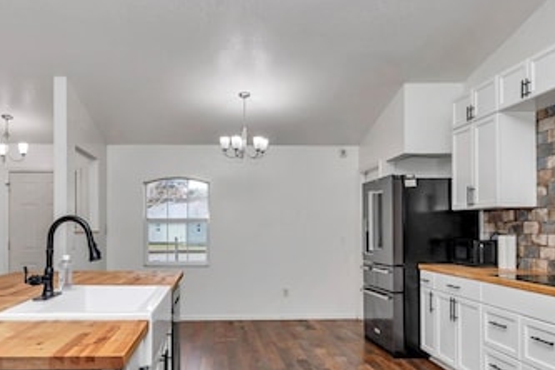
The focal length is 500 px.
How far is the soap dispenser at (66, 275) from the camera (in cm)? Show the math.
Edges: (66, 254), (65, 290)
Physical size ≈ 17.2 cm
Size in the image = √((66 − 65)² + (290 − 254)²) = 36 px
Depth = focal length × physical size ÷ size in the image = 500 × 17.2 ÷ 36 = 238.9 cm
